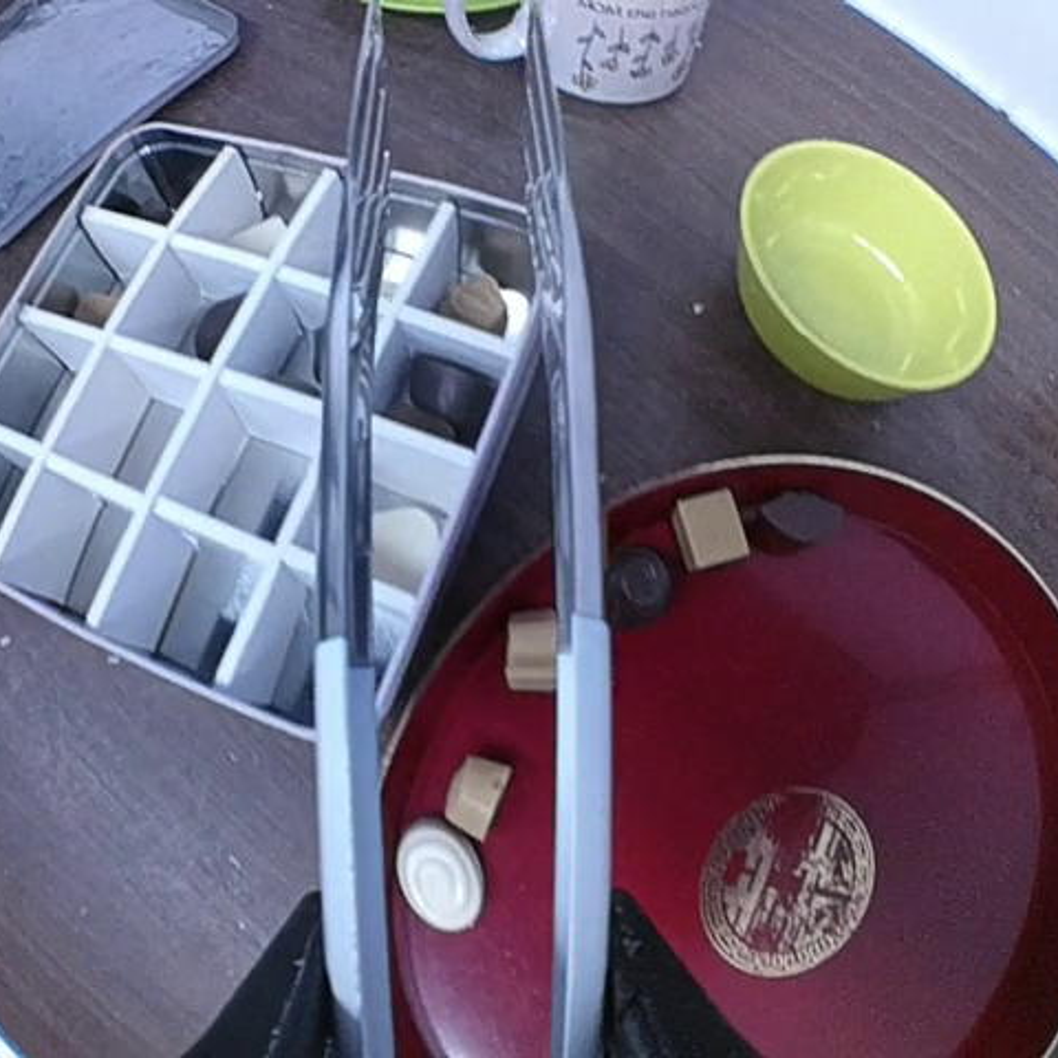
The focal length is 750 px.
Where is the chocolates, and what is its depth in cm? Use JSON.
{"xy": [532, 651], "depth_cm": 22.8}
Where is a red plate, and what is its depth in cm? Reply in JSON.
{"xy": [931, 728], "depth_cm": 23.9}
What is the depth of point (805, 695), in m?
0.244
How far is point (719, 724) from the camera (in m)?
0.242
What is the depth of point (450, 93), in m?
0.321
